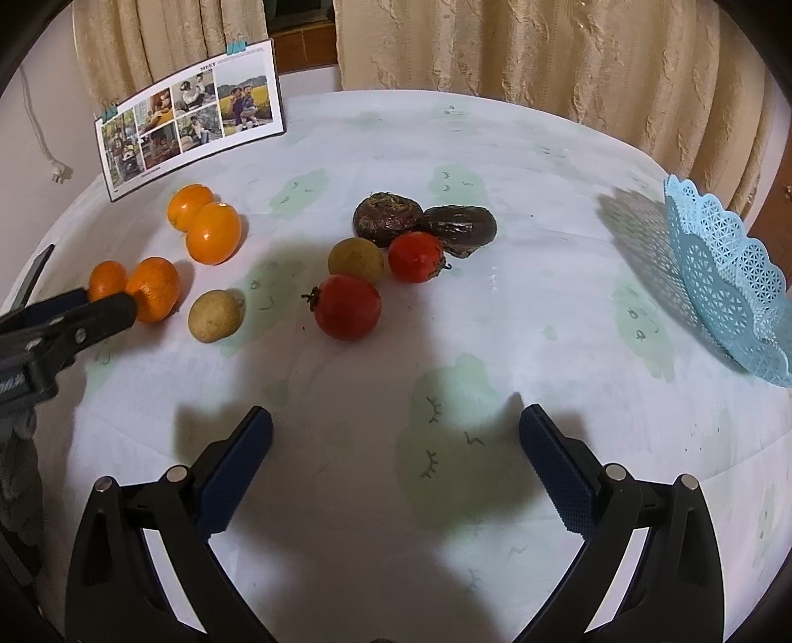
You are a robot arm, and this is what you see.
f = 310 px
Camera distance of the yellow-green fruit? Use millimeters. 140 mm
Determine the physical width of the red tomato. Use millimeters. 29 mm
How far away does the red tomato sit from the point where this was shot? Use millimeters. 122 mm
